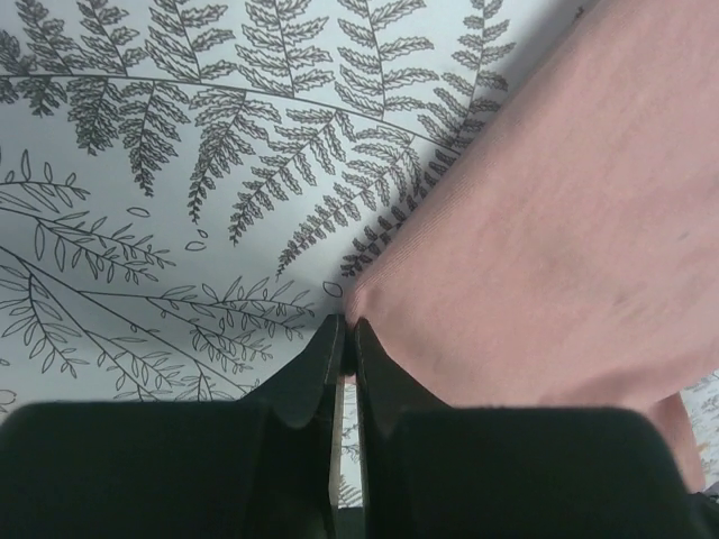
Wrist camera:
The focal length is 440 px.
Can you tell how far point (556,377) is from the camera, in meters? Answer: 0.225 meters.
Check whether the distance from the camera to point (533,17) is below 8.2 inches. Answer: Yes.
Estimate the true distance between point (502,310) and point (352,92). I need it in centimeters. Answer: 11.0 centimeters.
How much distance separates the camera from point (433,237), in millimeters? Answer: 143 millimeters.
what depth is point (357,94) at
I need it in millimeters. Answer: 111 millimeters.
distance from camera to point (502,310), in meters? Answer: 0.178 meters.
